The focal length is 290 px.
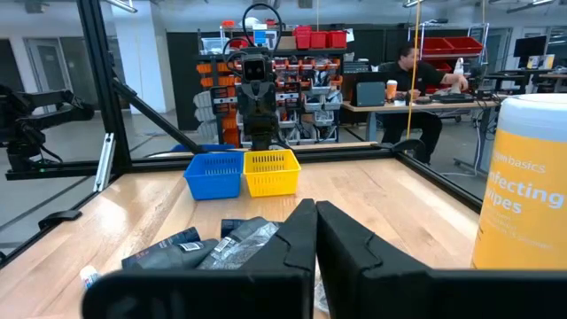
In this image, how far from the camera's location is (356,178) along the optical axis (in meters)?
0.654

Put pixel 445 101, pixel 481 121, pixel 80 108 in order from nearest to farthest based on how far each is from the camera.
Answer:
pixel 80 108
pixel 445 101
pixel 481 121

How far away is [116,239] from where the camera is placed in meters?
0.446

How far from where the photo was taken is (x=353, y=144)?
2.823 feet

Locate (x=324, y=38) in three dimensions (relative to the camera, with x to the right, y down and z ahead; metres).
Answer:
(0.300, -0.949, 2.265)

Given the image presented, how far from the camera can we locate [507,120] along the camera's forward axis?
251mm

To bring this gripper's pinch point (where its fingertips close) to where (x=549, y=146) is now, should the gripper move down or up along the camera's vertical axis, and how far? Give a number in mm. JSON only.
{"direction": "up", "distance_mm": 29}

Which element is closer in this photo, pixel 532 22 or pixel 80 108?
pixel 80 108

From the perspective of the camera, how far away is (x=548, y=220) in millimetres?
228

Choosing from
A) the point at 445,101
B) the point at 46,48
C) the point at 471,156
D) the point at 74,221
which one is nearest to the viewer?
the point at 74,221

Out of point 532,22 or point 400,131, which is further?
point 532,22

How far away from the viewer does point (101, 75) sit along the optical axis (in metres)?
0.651

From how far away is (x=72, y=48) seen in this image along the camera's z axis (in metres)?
3.719

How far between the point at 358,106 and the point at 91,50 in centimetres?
171.3

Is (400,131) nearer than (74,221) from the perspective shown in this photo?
No

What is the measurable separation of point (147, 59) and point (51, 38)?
113.6 cm

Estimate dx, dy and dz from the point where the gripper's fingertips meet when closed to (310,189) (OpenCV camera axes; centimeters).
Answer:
(4.0, 4.2, 49.4)

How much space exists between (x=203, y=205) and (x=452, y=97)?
2.284 meters

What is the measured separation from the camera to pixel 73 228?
482 millimetres

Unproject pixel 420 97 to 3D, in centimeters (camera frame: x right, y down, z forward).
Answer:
(106.4, -50.0, 229.6)

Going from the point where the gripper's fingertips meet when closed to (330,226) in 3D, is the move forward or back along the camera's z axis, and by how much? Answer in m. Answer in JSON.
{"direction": "back", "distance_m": 0.027}

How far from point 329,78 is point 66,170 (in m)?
1.904

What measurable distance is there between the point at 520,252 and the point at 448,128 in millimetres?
4460

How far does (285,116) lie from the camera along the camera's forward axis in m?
2.214

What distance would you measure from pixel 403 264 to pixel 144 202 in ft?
1.950

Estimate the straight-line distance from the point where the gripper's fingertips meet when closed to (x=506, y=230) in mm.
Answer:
245

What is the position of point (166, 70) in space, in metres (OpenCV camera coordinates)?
(-1.727, -1.288, 4.159)
